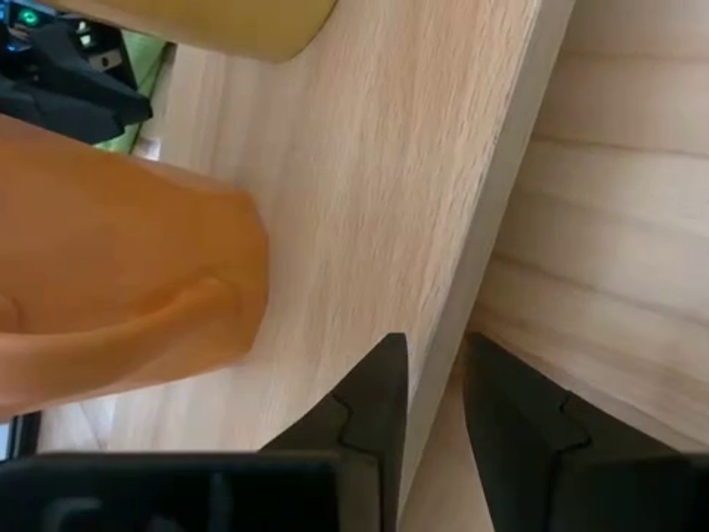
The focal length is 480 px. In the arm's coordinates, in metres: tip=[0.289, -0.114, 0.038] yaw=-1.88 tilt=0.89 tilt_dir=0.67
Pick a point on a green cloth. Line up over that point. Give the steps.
Green cloth: at (151, 58)
Going straight down, the gripper lands at: (544, 342)
Gap right in the image ≈ -0.283 m
Gap up in the image ≈ 0.191 m
Image right, in the arm's axes = (cos(yaw), sin(yaw)) = (cos(-1.88), sin(-1.88)) = (-0.304, -0.953)
Image up, in the arm's axes = (-sin(yaw), cos(yaw)) = (0.953, -0.304)
Move = gap right × image right + gap up × image up = -0.283 × (-0.304, -0.953) + 0.191 × (0.953, -0.304) = (0.268, 0.212) m
Goal = tip + move = (0.289, -0.114) + (0.268, 0.212) = (0.557, 0.098) m
Length of the move = √(0.268² + 0.212²) = 0.342 m
Lined up to begin with (within 0.02 m)? 0.342 ≥ 0.02, so no
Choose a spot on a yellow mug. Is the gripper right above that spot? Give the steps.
Yellow mug: at (259, 28)
Going straight down, the gripper lands at: (544, 342)
Gap right in the image ≈ -0.055 m
Gap up in the image ≈ 0.095 m
Image right, in the arm's axes = (cos(yaw), sin(yaw)) = (cos(-1.88), sin(-1.88)) = (-0.304, -0.953)
Image up, in the arm's axes = (-sin(yaw), cos(yaw)) = (0.953, -0.304)
Move = gap right × image right + gap up × image up = -0.055 × (-0.304, -0.953) + 0.095 × (0.953, -0.304) = (0.107, 0.024) m
Goal = tip + move = (0.289, -0.114) + (0.107, 0.024) = (0.396, -0.090) m
Length of the move = √(0.107² + 0.024²) = 0.110 m
Lined up (within 0.02 m)? 0.110 ≥ 0.02, so no
